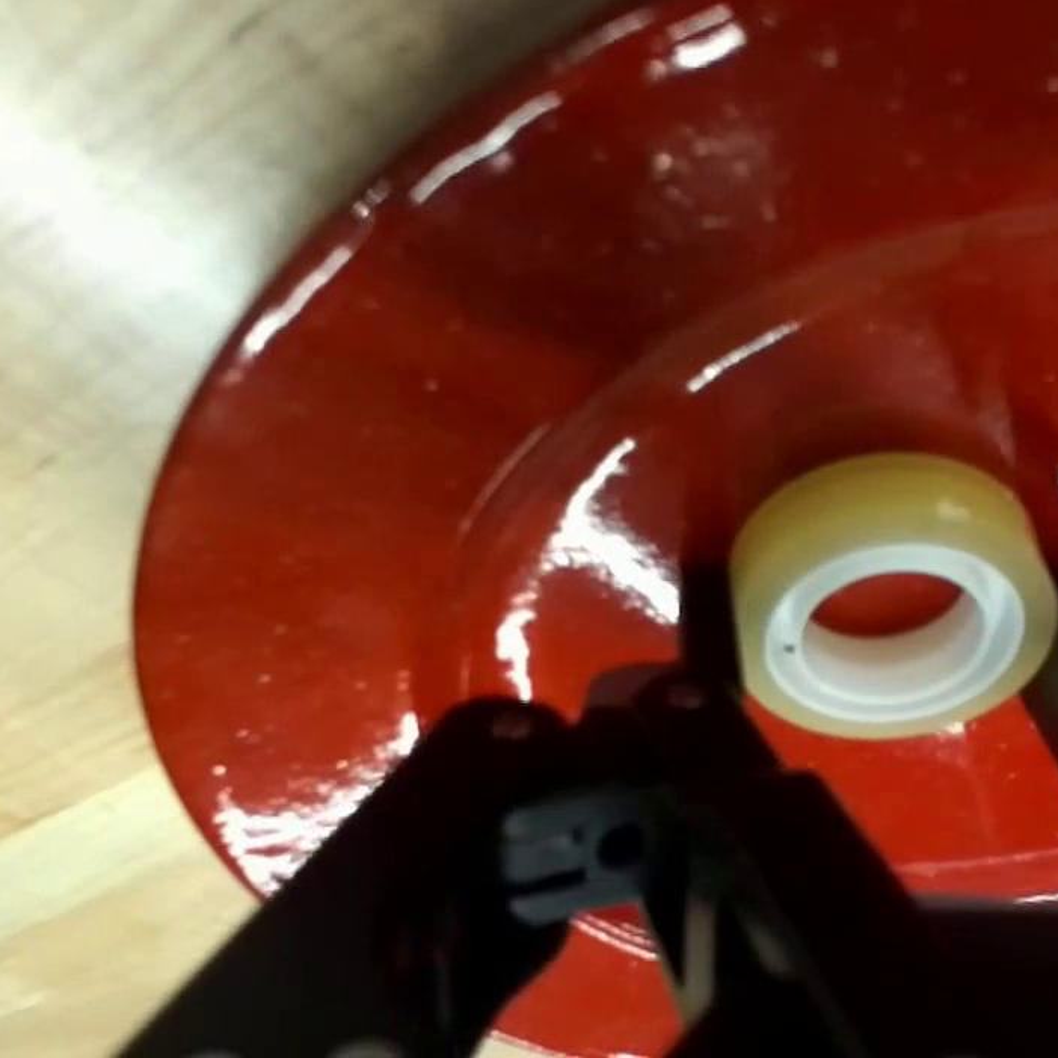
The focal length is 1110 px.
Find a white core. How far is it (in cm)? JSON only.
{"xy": [811, 664], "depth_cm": 15.9}
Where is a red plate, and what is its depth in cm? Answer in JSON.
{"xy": [308, 529], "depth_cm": 14.9}
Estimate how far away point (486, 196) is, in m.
0.118
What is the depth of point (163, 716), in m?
0.170
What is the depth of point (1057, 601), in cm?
15.5
